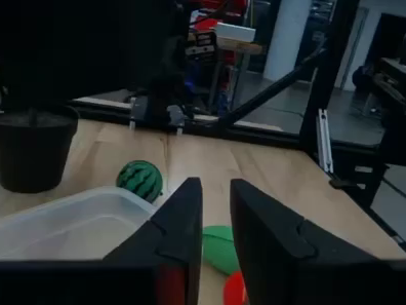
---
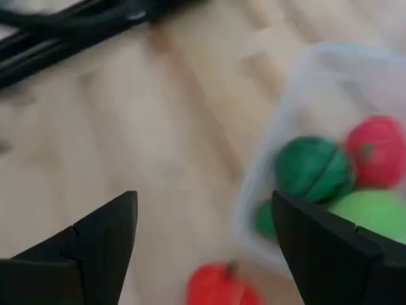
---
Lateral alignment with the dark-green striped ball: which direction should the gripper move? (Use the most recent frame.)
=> right
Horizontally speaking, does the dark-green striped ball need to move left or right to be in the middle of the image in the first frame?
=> right
